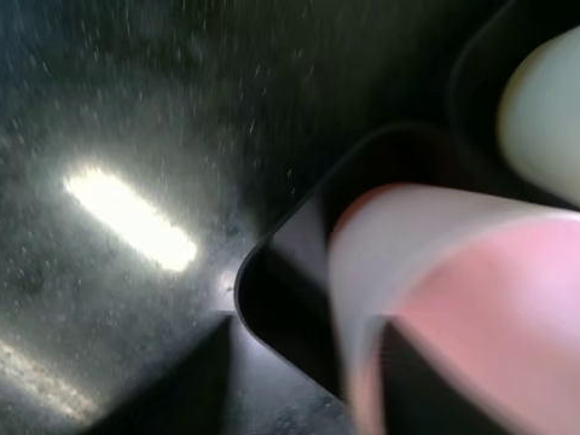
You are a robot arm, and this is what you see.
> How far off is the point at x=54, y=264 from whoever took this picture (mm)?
About 156 mm.
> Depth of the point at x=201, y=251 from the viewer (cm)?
About 16 cm.
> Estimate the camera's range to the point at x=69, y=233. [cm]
About 15 cm.
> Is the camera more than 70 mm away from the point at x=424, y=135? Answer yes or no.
Yes.
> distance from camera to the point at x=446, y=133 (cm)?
About 16 cm.
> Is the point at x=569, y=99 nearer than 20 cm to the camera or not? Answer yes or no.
Yes.
